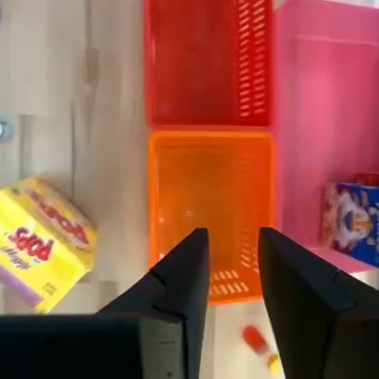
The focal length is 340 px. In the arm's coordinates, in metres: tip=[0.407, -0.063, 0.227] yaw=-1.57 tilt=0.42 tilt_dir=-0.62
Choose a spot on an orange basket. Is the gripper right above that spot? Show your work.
Orange basket: at (210, 205)
Where the gripper would land: (159, 202)
Error right in the picture: about 0.054 m
Error up in the picture: about -0.004 m
Picture right, in the arm's axes = (cos(yaw), sin(yaw)) = (cos(-1.57), sin(-1.57)) = (0.001, -1.000)
Picture up, in the arm's axes = (-sin(yaw), cos(yaw)) = (1.000, 0.001)
Move = error right * picture right + error up * picture up = 0.054 * (0.001, -1.000) + (-0.004) * (1.000, 0.001) = (-0.004, -0.054) m
New position = tip + move = (0.407, -0.063) + (-0.004, -0.054) = (0.403, -0.117) m
Length of the move = sqrt((-0.004)^2 + (-0.054)^2) = 0.054 m
Lined up (within 0.02 m)? 0.054 >= 0.02, so no
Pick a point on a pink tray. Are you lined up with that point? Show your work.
Pink tray: at (358, 95)
Where the gripper would land: (159, 202)
Error right in the picture: about 0.230 m
Error up in the picture: about 0.123 m
Picture right, in the arm's axes = (cos(yaw), sin(yaw)) = (cos(-1.57), sin(-1.57)) = (0.001, -1.000)
Picture up, in the arm's axes = (-sin(yaw), cos(yaw)) = (1.000, 0.001)
Move = error right * picture right + error up * picture up = 0.230 * (0.001, -1.000) + 0.123 * (1.000, 0.001) = (0.123, -0.230) m
New position = tip + move = (0.407, -0.063) + (0.123, -0.230) = (0.530, -0.293) m
Length of the move = sqrt(0.123^2 + (-0.230)^2) = 0.261 m
Lined up (within 0.02 m)? 0.261 >= 0.02, so no
